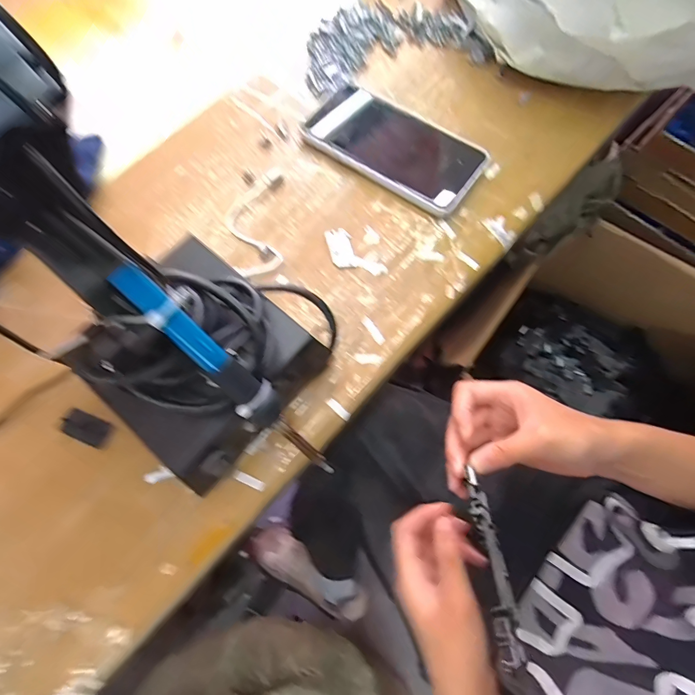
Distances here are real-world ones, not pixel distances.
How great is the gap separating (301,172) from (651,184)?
74.3cm

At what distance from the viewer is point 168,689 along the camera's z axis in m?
0.458

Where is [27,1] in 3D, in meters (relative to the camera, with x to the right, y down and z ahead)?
(-0.366, -0.395, 0.458)

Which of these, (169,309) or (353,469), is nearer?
(169,309)

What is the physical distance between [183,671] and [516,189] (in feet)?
2.090

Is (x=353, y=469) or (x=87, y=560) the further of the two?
(x=353, y=469)

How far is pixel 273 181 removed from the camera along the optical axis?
1.198ft

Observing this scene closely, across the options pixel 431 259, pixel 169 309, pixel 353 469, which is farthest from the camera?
pixel 353 469

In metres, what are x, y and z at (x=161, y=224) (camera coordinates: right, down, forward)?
(-0.167, -0.110, 0.359)

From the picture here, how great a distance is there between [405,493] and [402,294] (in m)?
0.271

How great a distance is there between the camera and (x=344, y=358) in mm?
317

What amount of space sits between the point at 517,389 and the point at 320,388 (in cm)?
14.7

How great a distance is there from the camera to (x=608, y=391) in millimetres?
850

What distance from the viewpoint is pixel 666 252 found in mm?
779

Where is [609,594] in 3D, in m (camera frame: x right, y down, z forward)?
(0.210, 0.198, 0.321)

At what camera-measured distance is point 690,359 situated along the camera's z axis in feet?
2.912

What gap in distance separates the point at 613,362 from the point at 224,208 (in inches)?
34.03

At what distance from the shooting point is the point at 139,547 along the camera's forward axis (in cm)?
27.7

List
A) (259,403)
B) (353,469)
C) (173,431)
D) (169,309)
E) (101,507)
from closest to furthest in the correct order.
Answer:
(169,309)
(259,403)
(173,431)
(101,507)
(353,469)

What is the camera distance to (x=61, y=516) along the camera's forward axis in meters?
0.285

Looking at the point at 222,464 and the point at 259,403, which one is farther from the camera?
the point at 222,464

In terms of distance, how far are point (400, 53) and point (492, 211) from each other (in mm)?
210

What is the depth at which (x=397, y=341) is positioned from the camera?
318mm
